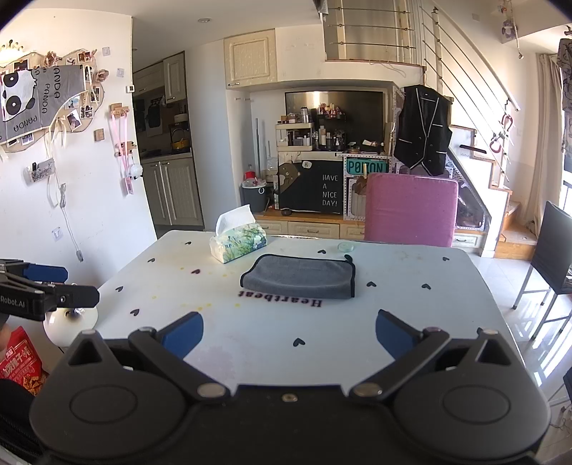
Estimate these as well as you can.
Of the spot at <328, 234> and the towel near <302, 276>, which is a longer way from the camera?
The spot at <328, 234>
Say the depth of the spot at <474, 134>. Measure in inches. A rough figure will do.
~65 inches
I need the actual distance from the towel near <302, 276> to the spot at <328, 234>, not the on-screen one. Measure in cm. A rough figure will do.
~173 centimetres
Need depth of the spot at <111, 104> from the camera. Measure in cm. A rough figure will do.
~100 centimetres
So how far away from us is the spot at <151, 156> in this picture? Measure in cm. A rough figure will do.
~253 centimetres
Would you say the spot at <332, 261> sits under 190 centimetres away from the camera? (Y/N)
Y
